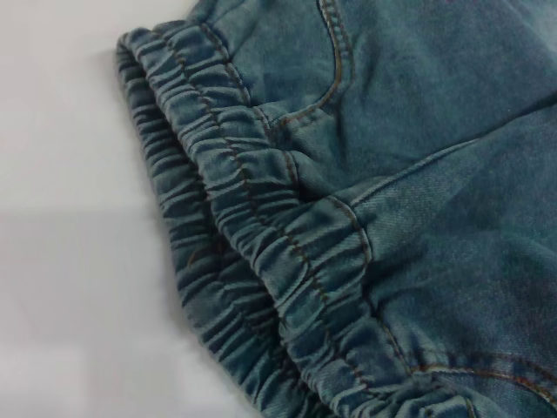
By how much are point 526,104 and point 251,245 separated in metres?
0.179

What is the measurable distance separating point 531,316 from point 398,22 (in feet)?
0.547

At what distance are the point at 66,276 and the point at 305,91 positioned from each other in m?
0.139

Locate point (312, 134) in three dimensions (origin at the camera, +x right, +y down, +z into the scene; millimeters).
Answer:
(19, -36, 249)

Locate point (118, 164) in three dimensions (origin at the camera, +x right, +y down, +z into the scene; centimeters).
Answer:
(-6.6, -2.0, 22.9)

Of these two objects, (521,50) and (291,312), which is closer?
(291,312)

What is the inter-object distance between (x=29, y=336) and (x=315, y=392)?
106mm

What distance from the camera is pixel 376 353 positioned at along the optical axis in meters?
0.203

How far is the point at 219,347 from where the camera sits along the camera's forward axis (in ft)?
0.664

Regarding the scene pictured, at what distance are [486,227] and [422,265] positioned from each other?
0.131 feet

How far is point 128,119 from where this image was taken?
0.239 meters

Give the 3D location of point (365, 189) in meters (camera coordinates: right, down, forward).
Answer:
(0.042, -0.010, 0.238)

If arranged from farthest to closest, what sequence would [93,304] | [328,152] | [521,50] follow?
[521,50], [328,152], [93,304]

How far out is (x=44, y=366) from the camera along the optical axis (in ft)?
0.625

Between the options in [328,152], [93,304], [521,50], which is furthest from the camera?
[521,50]

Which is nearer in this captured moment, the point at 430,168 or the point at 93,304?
the point at 93,304

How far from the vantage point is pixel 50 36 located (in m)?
0.245

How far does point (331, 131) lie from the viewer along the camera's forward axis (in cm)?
25.6

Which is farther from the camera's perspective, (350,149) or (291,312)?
(350,149)

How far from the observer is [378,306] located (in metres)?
0.223

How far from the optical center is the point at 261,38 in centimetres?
26.5

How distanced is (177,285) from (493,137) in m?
0.175

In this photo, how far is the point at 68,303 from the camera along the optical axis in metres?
0.201
